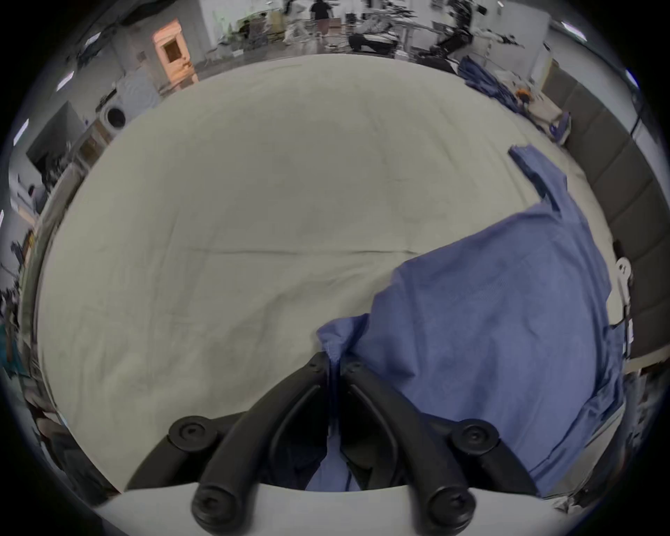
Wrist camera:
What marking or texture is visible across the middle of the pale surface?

A horizontal crease

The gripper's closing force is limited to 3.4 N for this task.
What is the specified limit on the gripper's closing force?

3.4 N

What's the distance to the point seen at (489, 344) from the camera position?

About 4.4 inches

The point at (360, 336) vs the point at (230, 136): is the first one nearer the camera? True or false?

True

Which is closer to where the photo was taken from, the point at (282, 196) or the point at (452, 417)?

The point at (452, 417)

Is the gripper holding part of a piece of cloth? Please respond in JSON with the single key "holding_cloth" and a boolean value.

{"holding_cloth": true}

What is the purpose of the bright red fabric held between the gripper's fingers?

The fabric is blue, not red.

